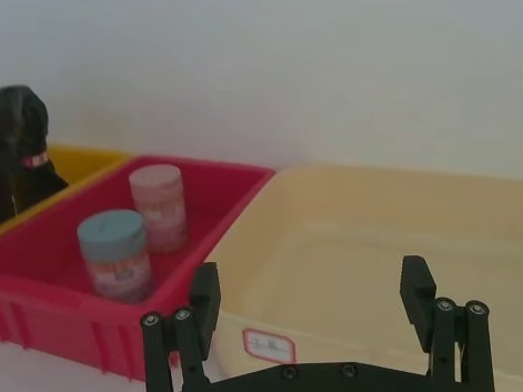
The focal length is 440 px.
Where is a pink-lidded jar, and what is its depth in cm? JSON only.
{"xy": [156, 183], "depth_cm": 41.6}
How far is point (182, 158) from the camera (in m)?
0.51
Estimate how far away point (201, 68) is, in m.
0.47
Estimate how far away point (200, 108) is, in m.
0.49
